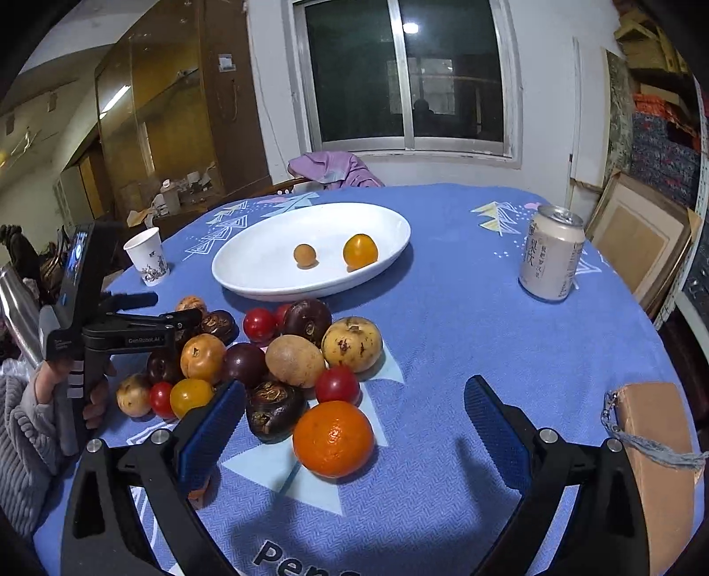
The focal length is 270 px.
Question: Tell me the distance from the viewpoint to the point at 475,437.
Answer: 5.9 inches.

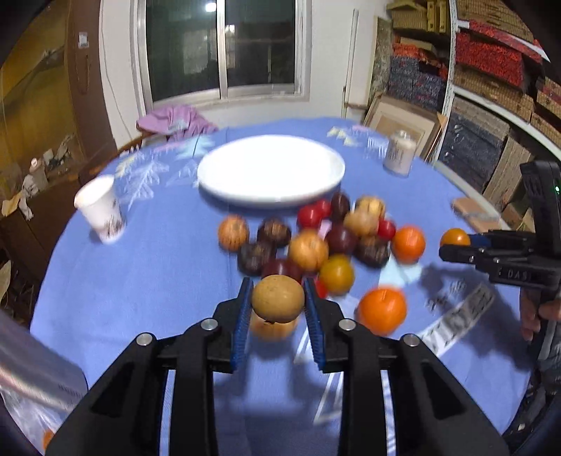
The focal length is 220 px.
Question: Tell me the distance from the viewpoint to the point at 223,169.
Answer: 15.4 inches.

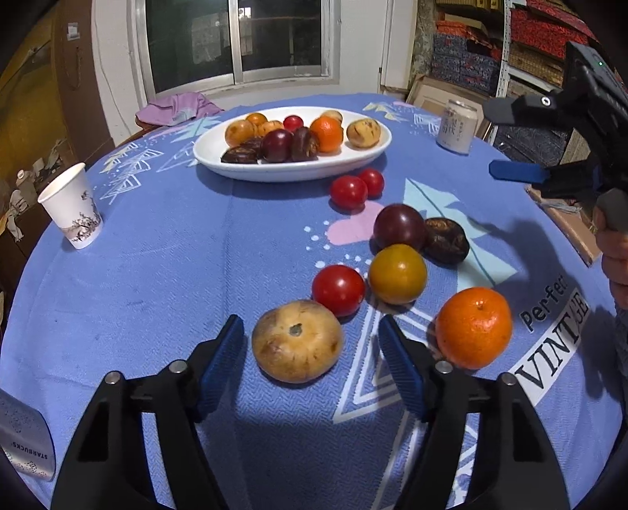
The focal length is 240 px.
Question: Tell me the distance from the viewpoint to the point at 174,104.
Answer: 30.8 inches.

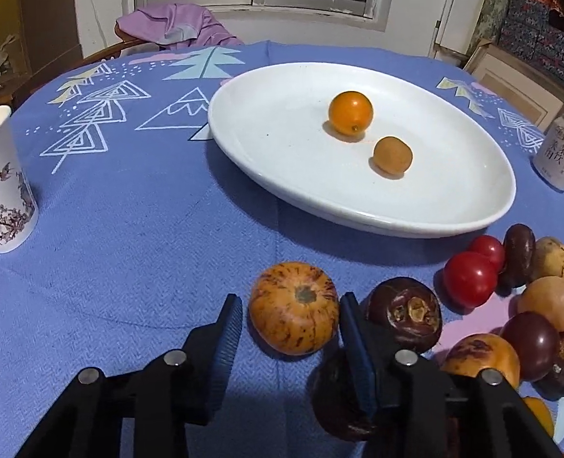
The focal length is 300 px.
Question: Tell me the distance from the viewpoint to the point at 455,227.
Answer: 5.2 inches.

